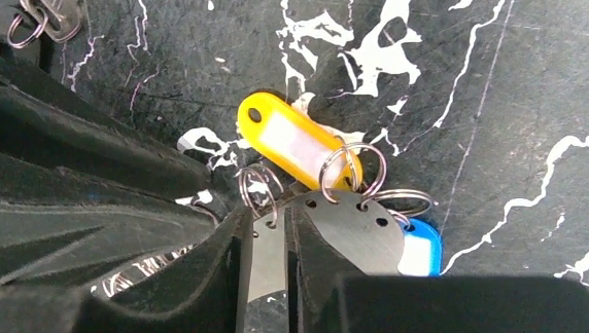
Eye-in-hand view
Between the spot at (337, 64) and the spot at (318, 273), the object deeper in the scene is the spot at (337, 64).
Along the camera's viewing axis, the spot at (65, 114) is 13.5 centimeters out.
The camera is separated from the spot at (324, 281) by 8.3 centimeters.
